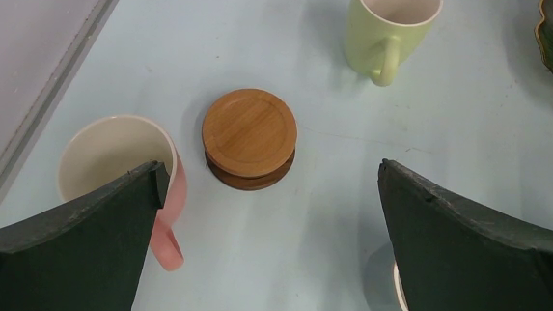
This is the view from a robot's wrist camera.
<question>Could you tell me how far to the left or right the yellow-green mug at pixel (396,6) is from the fingers (meters)? Use a full sentence.</question>
<answer>Centering the tool tip on the yellow-green mug at pixel (396,6) calls for a sideways translation of 0.130 meters right.</answer>
<question>Determine whether the pink mug at pixel (112,146) is within 0.3 meters of the end-effector fingertips. Answer yes or no.</question>
<answer>yes</answer>
<question>How far does the arm still need to advance before the fingertips are even with the yellow-green mug at pixel (396,6) (meters)? Use a full sentence.</question>
<answer>Along where the gripper points, the separation between its tips and the yellow-green mug at pixel (396,6) is 0.264 meters.</answer>
